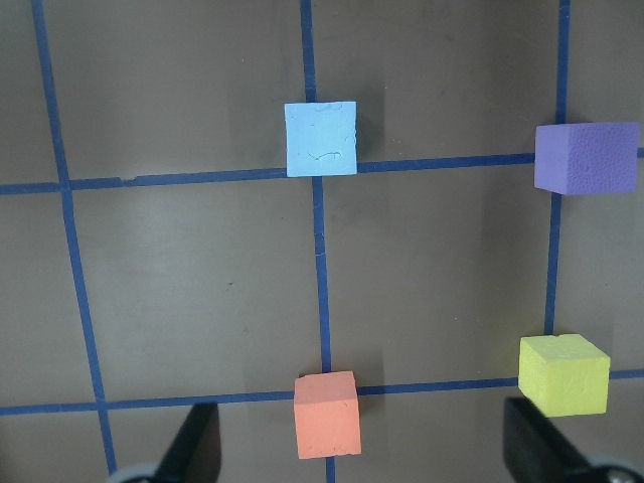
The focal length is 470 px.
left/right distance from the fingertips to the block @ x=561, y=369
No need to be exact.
right: 21 cm
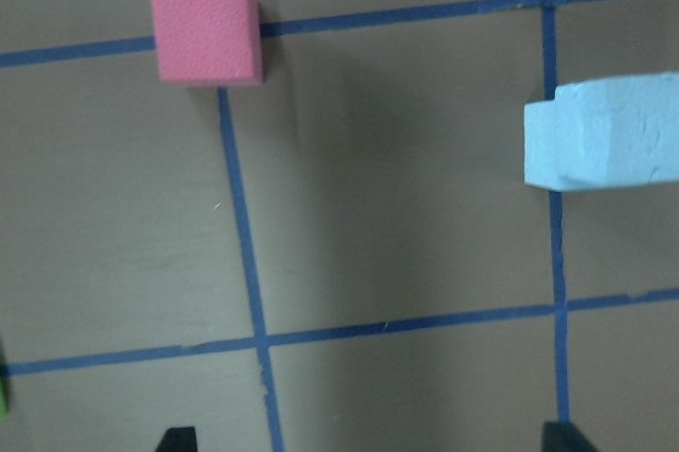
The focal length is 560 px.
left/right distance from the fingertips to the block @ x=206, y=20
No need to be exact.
left: 9 cm
